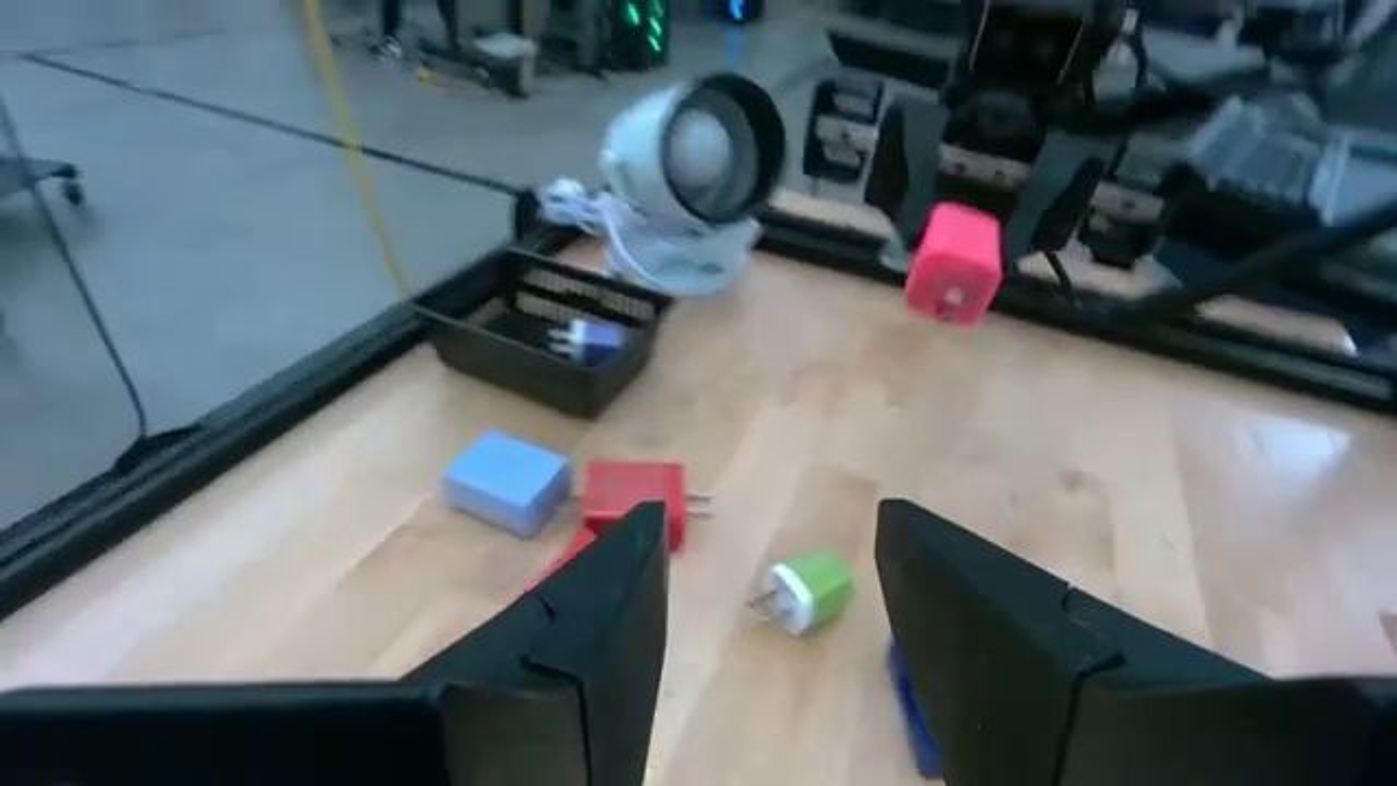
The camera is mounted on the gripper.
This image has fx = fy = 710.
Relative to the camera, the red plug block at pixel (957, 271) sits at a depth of 11.4 inches.
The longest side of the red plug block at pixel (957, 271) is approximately 1.9 inches.
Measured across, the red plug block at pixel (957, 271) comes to 1.4 inches.
